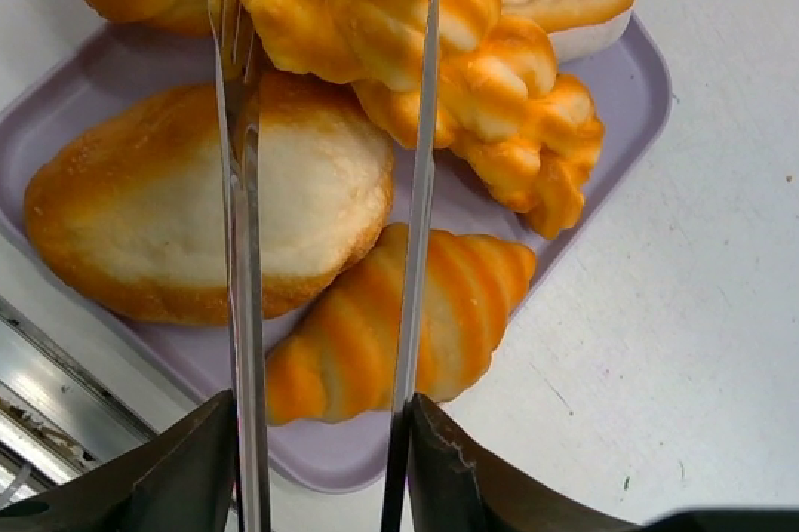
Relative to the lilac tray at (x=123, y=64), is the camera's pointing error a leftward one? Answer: no
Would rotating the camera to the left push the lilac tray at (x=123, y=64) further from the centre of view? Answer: no
